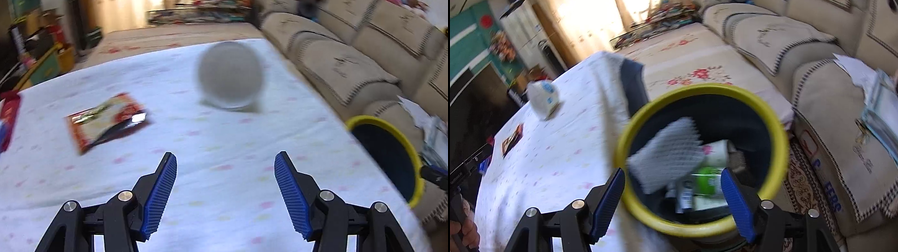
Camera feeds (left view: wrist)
Question: camera to the white tablecloth located at (x=212, y=222) distance pls
Use a full sentence.
Answer: Relative to the camera, the white tablecloth located at (x=212, y=222) sits at a depth of 15.9cm.

Question: how far away is the yellow-rimmed bin located at (x=383, y=122) from the camera in this shot
Use a full sentence.
Answer: Along the camera's viewing axis, the yellow-rimmed bin located at (x=383, y=122) is 34.1cm out.

Question: Of the beige sofa located at (x=354, y=57) and the tipped white paper cup located at (x=230, y=75), which one is farther from the camera? Use a full sentence.
Answer: Comparing the tipped white paper cup located at (x=230, y=75) with the beige sofa located at (x=354, y=57), the object at greater depth is the beige sofa.

Question: How wide is the tipped white paper cup located at (x=230, y=75), so I know how far to open the claw? Use a full sentence.
Answer: Edge to edge, the tipped white paper cup located at (x=230, y=75) spans 8.9cm.

